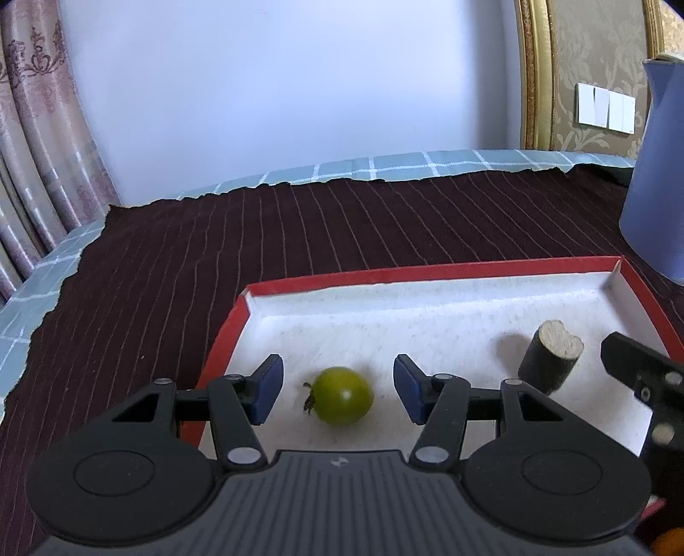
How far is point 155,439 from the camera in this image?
0.197 ft

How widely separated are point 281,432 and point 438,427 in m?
0.133

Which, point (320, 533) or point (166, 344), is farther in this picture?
point (166, 344)

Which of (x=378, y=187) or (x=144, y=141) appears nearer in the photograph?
(x=378, y=187)

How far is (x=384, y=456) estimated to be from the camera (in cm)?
6.0

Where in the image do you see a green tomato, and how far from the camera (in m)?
[343, 395], 0.161 m

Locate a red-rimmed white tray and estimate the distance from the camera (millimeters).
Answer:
(431, 270), 217 millimeters

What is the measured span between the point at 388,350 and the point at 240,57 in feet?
2.433

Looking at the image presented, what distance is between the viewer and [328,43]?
0.554 m

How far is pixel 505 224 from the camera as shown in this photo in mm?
301

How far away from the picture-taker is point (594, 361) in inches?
6.51

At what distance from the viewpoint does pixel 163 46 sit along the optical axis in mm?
560

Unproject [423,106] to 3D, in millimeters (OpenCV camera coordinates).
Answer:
(190, -401, 623)

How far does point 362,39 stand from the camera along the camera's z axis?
538mm

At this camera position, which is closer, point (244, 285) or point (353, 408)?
point (353, 408)

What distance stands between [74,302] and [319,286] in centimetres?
36.1

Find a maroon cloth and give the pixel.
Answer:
(273, 239)

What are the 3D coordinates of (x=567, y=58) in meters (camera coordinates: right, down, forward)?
(0.446, -0.443, 0.382)

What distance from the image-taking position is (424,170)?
1.417 feet

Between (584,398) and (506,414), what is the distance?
0.142m
